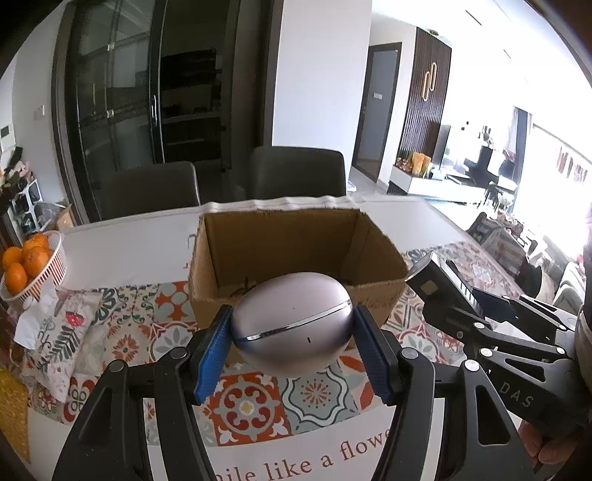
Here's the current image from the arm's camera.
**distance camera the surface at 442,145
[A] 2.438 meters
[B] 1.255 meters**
[A]

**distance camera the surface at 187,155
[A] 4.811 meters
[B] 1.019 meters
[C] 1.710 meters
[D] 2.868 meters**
[D]

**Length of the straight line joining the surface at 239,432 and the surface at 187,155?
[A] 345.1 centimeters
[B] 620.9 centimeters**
[A]

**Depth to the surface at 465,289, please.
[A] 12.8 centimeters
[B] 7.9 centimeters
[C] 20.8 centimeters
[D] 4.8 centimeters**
[A]

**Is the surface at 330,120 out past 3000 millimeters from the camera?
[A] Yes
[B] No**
[B]

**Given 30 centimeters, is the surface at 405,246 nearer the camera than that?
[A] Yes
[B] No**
[B]

